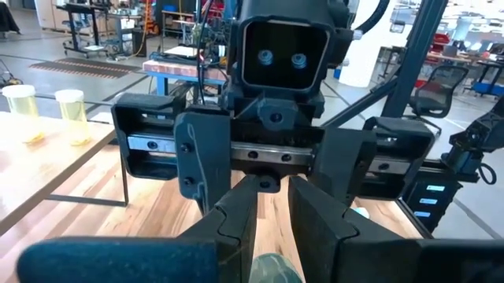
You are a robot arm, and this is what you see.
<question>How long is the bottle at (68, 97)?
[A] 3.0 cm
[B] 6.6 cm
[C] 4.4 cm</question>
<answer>[B]</answer>
